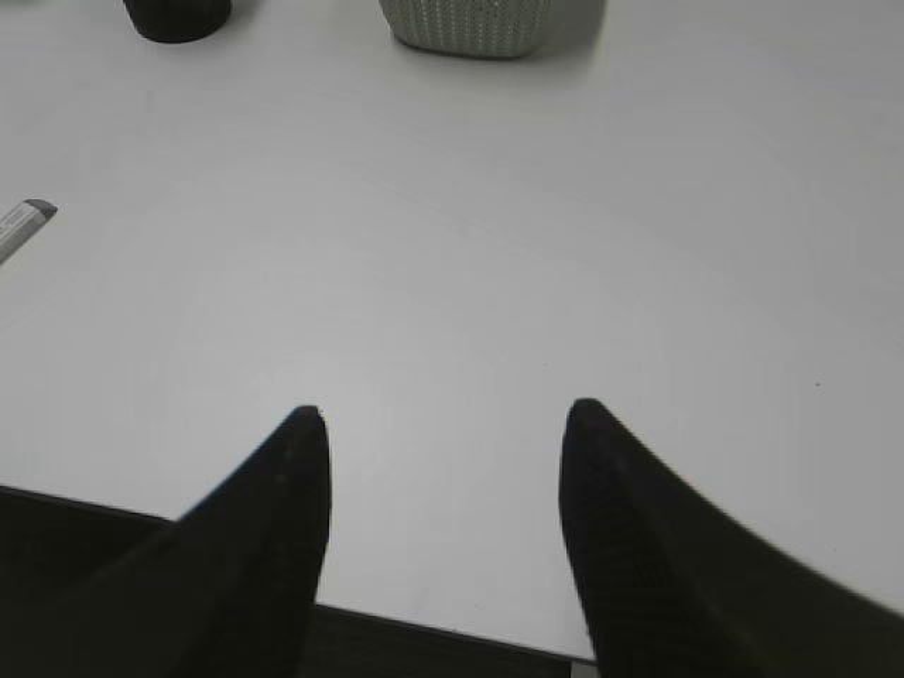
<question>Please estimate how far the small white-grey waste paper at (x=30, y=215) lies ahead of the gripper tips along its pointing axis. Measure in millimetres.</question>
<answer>Approximately 325 mm.</answer>
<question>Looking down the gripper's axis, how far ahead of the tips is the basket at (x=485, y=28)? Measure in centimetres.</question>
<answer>Approximately 42.6 cm.</answer>
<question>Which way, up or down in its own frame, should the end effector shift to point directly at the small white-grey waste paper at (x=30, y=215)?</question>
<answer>Down.</answer>
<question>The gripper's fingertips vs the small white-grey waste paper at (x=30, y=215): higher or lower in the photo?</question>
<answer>Lower.</answer>
